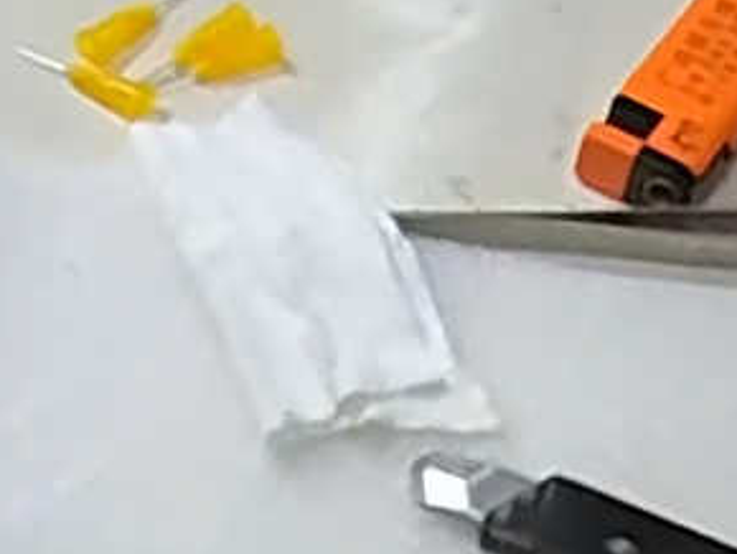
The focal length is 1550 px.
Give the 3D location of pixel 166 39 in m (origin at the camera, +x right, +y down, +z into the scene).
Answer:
(-0.039, -0.046, 0.307)

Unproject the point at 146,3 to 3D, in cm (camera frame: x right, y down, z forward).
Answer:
(-4.4, -5.4, 31.4)

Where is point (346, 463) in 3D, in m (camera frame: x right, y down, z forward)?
(-0.003, 0.029, 0.243)

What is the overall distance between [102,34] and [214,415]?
95mm

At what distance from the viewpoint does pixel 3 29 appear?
0.309 meters

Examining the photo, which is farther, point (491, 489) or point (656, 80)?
point (656, 80)

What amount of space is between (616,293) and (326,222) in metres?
0.052

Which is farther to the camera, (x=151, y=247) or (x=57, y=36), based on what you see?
(x=57, y=36)

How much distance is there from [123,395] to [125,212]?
3.8 cm

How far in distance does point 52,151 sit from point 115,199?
20mm

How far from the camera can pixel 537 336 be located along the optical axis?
263 mm

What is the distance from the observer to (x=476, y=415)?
0.251 m

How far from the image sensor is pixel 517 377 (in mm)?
257

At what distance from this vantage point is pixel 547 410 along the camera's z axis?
0.253m

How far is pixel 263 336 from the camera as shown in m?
0.253

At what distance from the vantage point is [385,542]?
0.236 m

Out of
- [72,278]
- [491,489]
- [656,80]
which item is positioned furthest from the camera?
[656,80]

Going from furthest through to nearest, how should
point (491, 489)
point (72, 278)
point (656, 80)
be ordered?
point (656, 80) > point (72, 278) > point (491, 489)

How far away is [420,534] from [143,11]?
0.129 m

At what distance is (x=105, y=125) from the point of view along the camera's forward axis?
0.290 metres

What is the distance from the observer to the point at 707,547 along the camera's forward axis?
232 millimetres

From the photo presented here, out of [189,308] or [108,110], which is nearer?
[189,308]

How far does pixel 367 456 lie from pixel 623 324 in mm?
55
